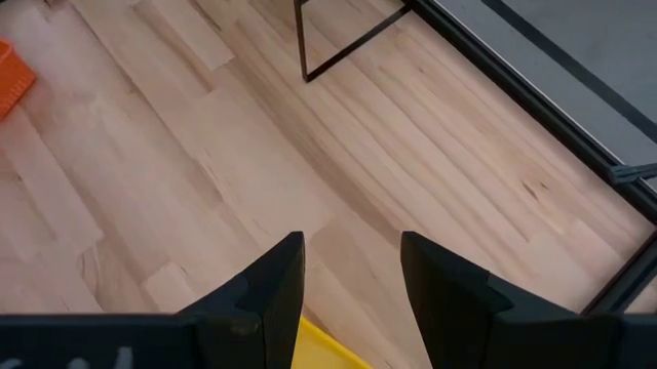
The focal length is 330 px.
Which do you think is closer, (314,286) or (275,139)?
(314,286)

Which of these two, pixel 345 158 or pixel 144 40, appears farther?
pixel 144 40

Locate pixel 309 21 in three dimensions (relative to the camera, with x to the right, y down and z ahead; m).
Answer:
(-0.023, -0.247, 0.495)

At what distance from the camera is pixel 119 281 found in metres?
0.391

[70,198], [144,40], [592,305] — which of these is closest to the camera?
[592,305]

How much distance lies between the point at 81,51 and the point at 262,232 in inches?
15.05

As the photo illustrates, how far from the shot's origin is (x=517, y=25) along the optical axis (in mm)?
1491

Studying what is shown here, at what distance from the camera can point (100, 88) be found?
1.522 feet

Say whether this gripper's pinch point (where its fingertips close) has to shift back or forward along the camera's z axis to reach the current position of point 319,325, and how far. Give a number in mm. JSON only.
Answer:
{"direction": "forward", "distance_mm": 269}

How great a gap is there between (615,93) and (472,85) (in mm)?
1406

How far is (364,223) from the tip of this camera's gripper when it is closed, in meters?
0.305

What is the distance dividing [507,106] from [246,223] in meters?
0.384

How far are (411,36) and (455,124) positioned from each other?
0.495 feet

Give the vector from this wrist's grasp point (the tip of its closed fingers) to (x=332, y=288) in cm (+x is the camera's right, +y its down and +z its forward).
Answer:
(-0.2, 10.1, 28.0)

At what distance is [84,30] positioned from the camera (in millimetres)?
492

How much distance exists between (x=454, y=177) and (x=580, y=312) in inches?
8.24

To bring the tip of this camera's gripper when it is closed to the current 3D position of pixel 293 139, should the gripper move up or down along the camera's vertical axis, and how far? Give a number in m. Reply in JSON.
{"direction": "up", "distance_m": 0.080}

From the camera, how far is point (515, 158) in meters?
0.435

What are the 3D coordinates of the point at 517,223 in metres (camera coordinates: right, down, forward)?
(0.240, 0.047, 0.412)

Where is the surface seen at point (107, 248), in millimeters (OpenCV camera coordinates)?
(-265, 76, 402)

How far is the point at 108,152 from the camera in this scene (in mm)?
437

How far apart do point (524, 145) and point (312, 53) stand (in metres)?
0.316

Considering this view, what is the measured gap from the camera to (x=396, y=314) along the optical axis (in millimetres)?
382

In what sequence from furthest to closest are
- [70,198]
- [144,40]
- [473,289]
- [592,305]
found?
[144,40], [70,198], [592,305], [473,289]

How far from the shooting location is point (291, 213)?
41.4 cm

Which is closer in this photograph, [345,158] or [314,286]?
[314,286]

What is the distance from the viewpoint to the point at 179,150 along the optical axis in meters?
0.437
